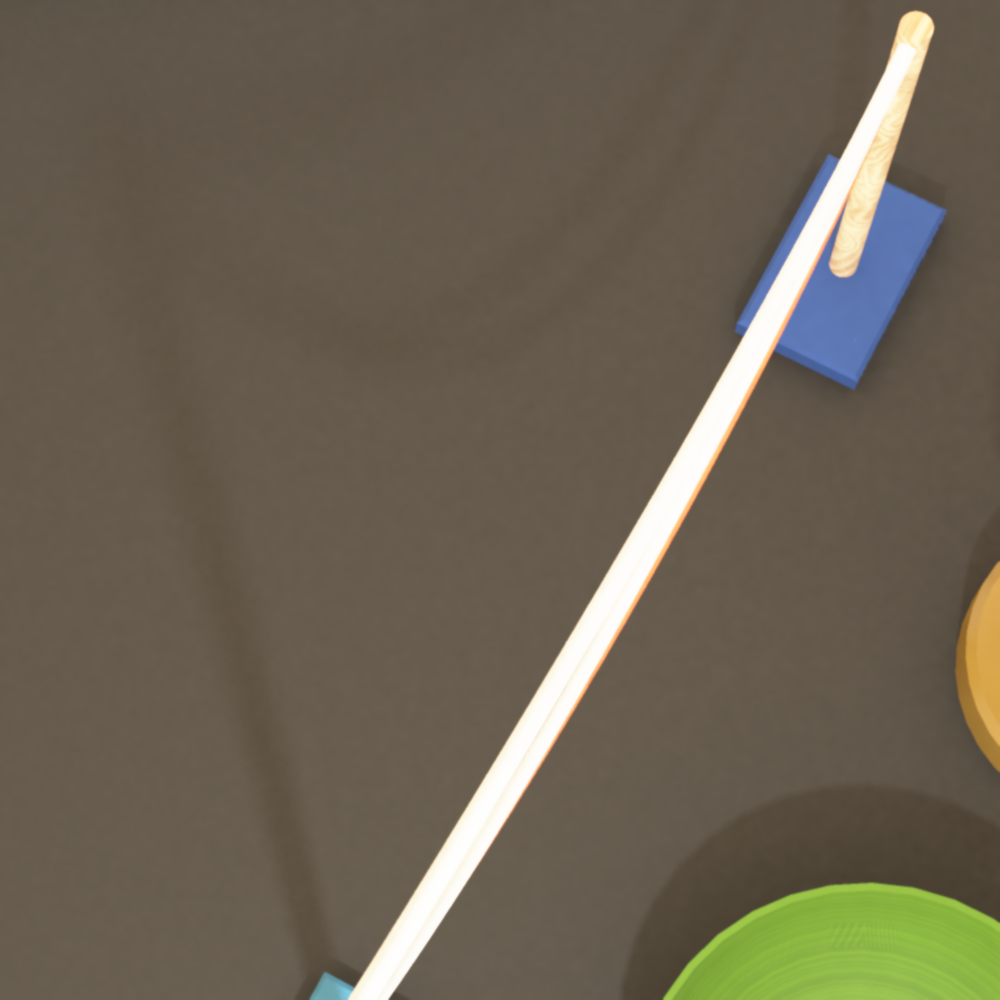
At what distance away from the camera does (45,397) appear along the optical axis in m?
1.178

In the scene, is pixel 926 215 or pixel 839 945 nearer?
pixel 839 945

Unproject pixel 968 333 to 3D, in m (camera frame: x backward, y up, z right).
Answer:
(-1.185, 0.077, 0.218)

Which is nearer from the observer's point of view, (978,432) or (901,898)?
(901,898)

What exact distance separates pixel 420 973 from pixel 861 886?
19.4 cm

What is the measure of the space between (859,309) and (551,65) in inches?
7.65

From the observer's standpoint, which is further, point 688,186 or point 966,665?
point 688,186

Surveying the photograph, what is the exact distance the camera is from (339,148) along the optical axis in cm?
121.6

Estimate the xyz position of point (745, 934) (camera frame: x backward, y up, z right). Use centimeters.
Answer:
(-105.2, -17.9, 10.1)

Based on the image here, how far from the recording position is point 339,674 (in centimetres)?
113.7

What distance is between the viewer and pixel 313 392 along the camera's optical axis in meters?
1.178

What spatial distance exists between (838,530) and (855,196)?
0.156 meters

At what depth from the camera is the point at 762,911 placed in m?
1.047

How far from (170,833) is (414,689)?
0.124m

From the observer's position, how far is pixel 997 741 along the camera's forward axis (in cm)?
109.4

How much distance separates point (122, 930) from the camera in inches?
43.43

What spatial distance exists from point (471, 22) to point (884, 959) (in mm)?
488

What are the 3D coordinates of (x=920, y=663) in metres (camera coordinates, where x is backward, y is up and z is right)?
(-1.137, -0.073, 0.188)

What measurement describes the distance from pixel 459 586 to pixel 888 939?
245 millimetres

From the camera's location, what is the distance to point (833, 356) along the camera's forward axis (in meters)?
1.166

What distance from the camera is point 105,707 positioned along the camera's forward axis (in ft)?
3.719
